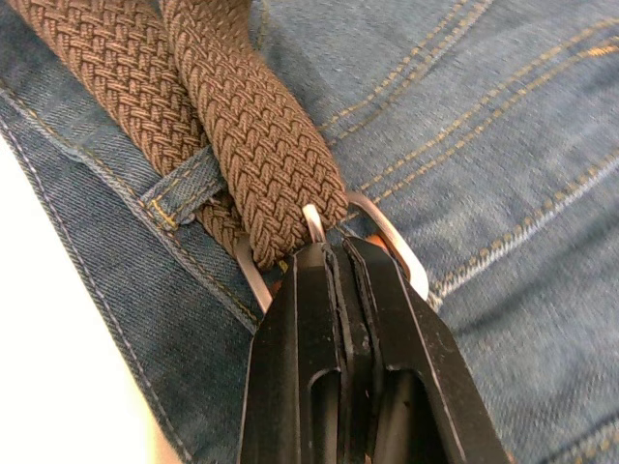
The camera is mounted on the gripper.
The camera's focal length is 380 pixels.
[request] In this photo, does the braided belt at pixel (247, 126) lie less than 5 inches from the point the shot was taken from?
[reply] Yep.
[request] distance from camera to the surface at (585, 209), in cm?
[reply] 11.9 centimeters.
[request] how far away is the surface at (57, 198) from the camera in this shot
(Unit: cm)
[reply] 12.2 centimeters.
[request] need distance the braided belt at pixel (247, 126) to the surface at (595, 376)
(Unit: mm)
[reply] 116 millimeters.
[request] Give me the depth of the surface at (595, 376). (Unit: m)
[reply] 0.103 meters.
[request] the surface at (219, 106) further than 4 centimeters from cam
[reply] Yep.
